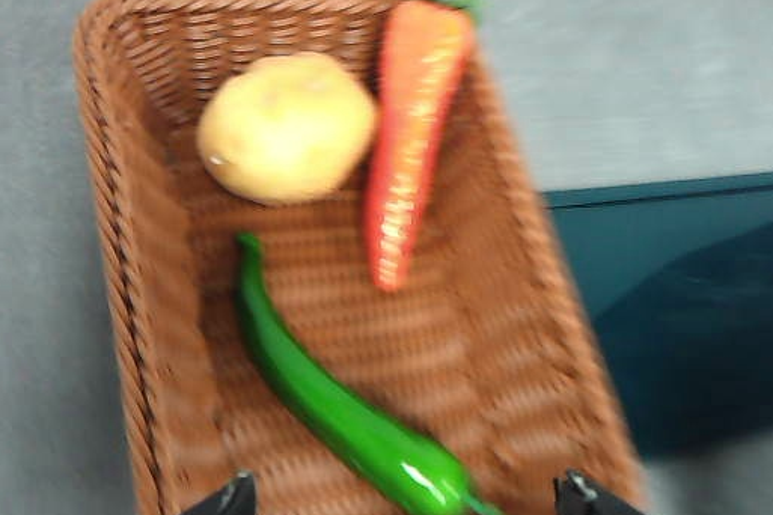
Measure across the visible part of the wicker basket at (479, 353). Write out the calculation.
Real span ≈ 20.6 cm
Opposite edges: (120, 357), (552, 235)
Span in pixels = sqrt((552 - 120)^2 + (357 - 235)^2) = 449 px
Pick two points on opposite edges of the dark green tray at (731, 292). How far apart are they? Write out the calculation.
Real span ≈ 16.9 cm
Opposite edges: (695, 181), (764, 426)
Span in pixels = sqrt((764 - 695)^2 + (426 - 181)^2) = 255 px
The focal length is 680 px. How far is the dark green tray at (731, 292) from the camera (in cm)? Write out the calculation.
Distance = focal length * real span / span in pixels = 680 * 16.9 / 255 = 45.1 cm
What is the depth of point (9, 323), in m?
0.32
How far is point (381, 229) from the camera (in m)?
0.35
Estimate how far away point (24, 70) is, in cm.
36.5
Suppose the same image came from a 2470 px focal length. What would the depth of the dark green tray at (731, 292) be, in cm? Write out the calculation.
Distance = focal length * real span / span in pixels = 2470 * 16.9 / 255 = 163.7 cm
